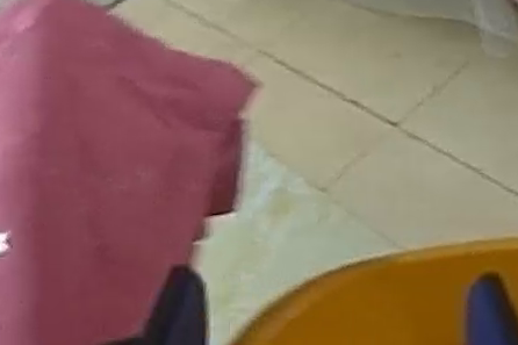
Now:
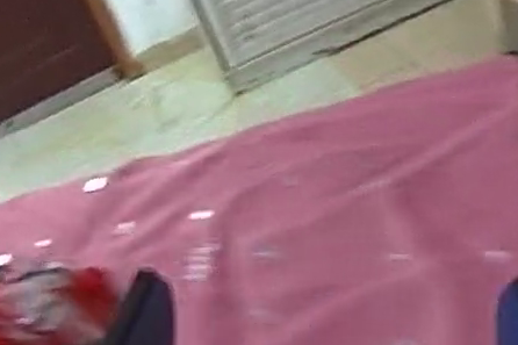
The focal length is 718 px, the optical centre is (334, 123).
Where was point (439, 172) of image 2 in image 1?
out of view
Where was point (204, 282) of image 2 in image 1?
out of view
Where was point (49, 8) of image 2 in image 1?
out of view
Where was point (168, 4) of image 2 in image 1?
out of view
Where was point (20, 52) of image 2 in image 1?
out of view
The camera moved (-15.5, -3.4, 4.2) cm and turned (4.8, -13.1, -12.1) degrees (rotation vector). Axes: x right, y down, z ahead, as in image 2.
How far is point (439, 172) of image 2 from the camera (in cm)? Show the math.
In image 1: out of view, so can't triangulate
Depth: about 31.0 cm
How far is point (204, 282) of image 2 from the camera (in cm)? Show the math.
In image 1: out of view, so can't triangulate
Depth: about 29.9 cm
